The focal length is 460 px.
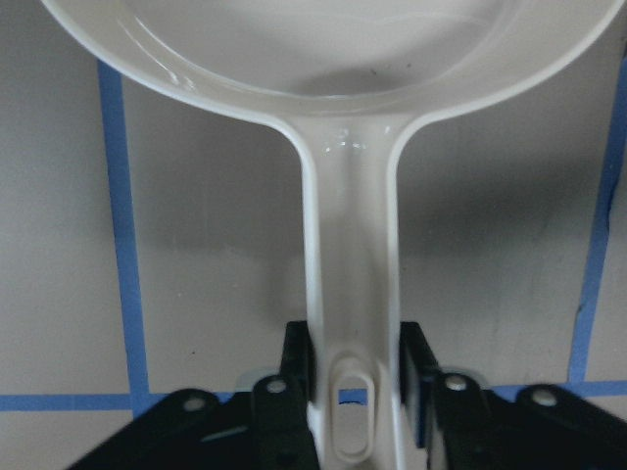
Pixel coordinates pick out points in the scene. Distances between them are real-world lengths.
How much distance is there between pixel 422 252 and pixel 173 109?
0.138m

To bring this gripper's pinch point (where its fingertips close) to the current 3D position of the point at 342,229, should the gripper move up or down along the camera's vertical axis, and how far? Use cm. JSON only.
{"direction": "up", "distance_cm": 4.0}

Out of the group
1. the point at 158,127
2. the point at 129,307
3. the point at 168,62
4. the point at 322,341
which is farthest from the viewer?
the point at 129,307

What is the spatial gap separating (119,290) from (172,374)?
53 millimetres

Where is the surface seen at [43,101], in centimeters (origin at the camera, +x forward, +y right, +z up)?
(20.4, -12.4, 5.9)

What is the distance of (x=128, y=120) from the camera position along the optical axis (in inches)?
8.22

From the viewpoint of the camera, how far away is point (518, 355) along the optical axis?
0.252 meters

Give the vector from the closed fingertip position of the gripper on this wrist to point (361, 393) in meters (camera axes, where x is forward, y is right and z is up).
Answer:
(0.064, 0.008, -0.039)

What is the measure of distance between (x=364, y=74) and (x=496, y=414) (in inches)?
5.89

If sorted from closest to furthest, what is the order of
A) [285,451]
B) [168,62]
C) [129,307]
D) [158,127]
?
1. [285,451]
2. [168,62]
3. [158,127]
4. [129,307]

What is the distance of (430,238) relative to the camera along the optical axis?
232 mm

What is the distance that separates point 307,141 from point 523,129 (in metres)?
0.129

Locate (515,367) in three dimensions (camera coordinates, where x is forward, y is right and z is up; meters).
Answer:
(0.254, 0.108, -0.074)

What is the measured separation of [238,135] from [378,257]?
100 millimetres

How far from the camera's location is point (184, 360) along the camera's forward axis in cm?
24.0

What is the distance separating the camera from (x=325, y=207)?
0.150 metres

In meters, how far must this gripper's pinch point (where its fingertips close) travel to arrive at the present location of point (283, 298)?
0.082

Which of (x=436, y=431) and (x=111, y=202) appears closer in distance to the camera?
(x=436, y=431)

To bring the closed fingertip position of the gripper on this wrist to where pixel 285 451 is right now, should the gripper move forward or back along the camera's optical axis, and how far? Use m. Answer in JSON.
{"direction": "back", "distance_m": 0.079}

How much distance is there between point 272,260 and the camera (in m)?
0.229

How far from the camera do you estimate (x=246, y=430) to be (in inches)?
3.38

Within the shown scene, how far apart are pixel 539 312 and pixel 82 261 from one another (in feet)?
0.776

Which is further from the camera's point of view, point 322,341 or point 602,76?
point 602,76

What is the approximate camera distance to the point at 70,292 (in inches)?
8.94

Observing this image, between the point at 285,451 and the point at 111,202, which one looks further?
the point at 111,202

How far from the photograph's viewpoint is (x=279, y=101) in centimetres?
18.9

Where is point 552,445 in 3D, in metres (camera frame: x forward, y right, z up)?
(0.097, 0.049, -0.045)
